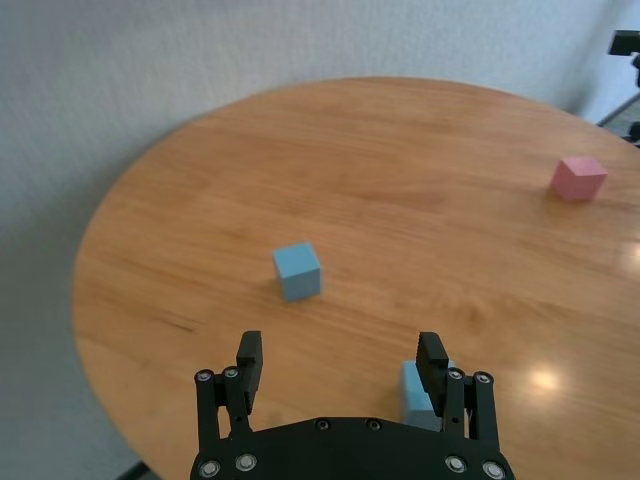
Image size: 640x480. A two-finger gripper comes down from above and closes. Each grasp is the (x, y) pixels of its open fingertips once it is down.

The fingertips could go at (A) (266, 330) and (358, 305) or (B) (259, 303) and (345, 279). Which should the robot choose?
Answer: B

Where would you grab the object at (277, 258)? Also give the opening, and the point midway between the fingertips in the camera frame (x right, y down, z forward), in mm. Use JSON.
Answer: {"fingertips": [[265, 288], [329, 270]], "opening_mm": 53, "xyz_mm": [-14, 28, 313]}

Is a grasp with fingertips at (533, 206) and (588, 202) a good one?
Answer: No

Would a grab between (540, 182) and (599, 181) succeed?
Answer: Yes

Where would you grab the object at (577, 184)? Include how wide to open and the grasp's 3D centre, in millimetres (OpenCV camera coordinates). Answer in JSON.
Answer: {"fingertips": [[539, 187], [609, 187]], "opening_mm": 67, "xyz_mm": [252, -55, 379]}

